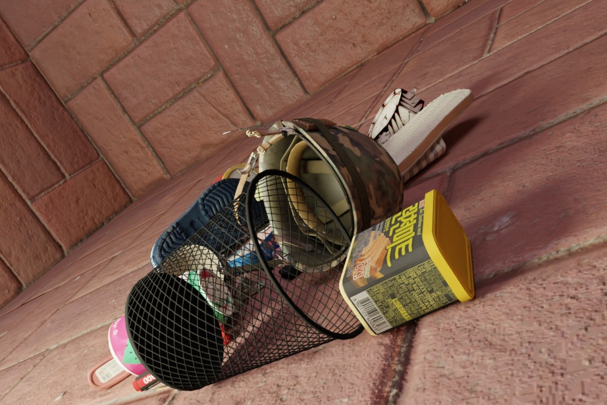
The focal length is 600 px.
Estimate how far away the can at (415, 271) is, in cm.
58.8
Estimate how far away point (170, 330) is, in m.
0.778
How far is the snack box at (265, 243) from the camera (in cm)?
104.6
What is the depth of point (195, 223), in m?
0.997
